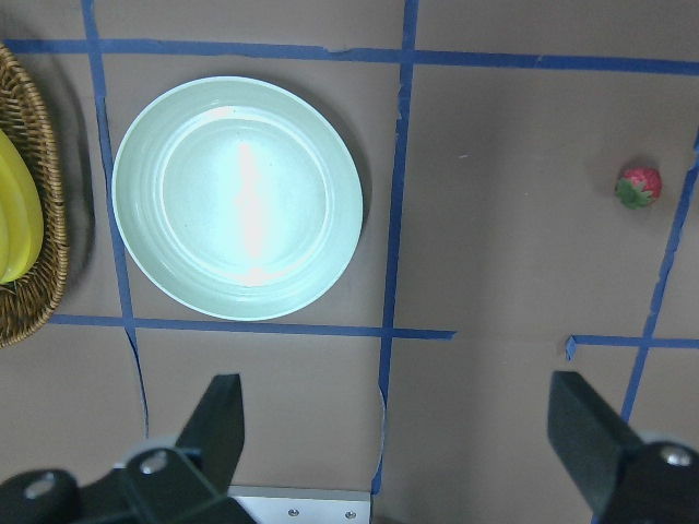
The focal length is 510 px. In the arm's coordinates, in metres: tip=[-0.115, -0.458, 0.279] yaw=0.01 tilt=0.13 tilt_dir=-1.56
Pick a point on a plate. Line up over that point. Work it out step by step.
Plate: pixel (236, 190)
Where the gripper would land: (378, 194)
Gap right in the picture ~ -0.116 m
Gap up in the picture ~ 0.007 m
Picture right, in the arm's axes = (cos(yaw), sin(yaw)) = (cos(0.01), sin(0.01)) = (1.000, 0.010)
Picture up, in the arm's axes = (-sin(yaw), cos(yaw)) = (-0.010, 1.000)
Move = gap right * picture right + gap up * picture up = -0.116 * (1.000, 0.010) + 0.007 * (-0.010, 1.000) = (-0.116, 0.006) m
Target = tip + move = (-0.115, -0.458) + (-0.116, 0.006) = (-0.231, -0.452) m
Distance to move = sqrt((-0.116)**2 + 0.006**2) = 0.116 m
Lined up before the move (within 0.02 m)? 0.116 >= 0.02, so no
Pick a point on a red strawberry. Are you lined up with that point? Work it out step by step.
Red strawberry: pixel (639, 186)
Where the gripper would land: (378, 194)
Gap right in the picture ~ 0.199 m
Gap up in the picture ~ 0.008 m
Picture right, in the arm's axes = (cos(yaw), sin(yaw)) = (cos(0.01), sin(0.01)) = (1.000, 0.010)
Picture up, in the arm's axes = (-sin(yaw), cos(yaw)) = (-0.010, 1.000)
Move = gap right * picture right + gap up * picture up = 0.199 * (1.000, 0.010) + 0.008 * (-0.010, 1.000) = (0.199, 0.010) m
Target = tip + move = (-0.115, -0.458) + (0.199, 0.010) = (0.084, -0.448) m
Distance to move = sqrt(0.199**2 + 0.010**2) = 0.199 m
Lined up (within 0.02 m)? 0.199 >= 0.02, so no
